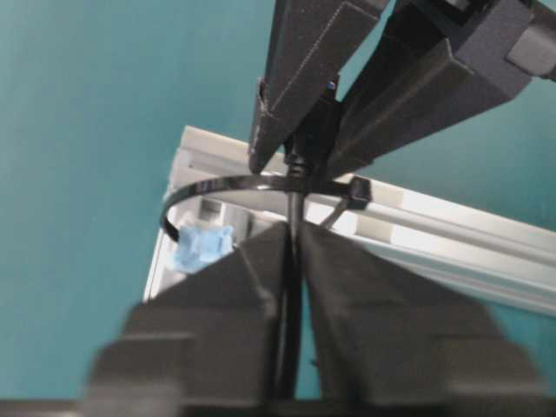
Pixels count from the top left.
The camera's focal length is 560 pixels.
(1) Distance from camera: which is greater, the spot at pixel (278, 84) or the spot at pixel (349, 114)?
A. the spot at pixel (349, 114)
B. the spot at pixel (278, 84)
Solution: A
(2) Distance from camera: which is greater, the spot at pixel (282, 135) or the spot at pixel (366, 195)?
A. the spot at pixel (366, 195)
B. the spot at pixel (282, 135)
Solution: A
(3) Distance from camera: which is greater, the spot at pixel (181, 255) or the spot at pixel (138, 188)?
A. the spot at pixel (181, 255)
B. the spot at pixel (138, 188)
Solution: B
(4) Give me the depth of the spot at pixel (115, 76).
A. 9in
B. 14in
Solution: A
(5) How far off is the spot at pixel (366, 195) from the spot at pixel (115, 76) (inches)? A rough figure will do.
Solution: 5in
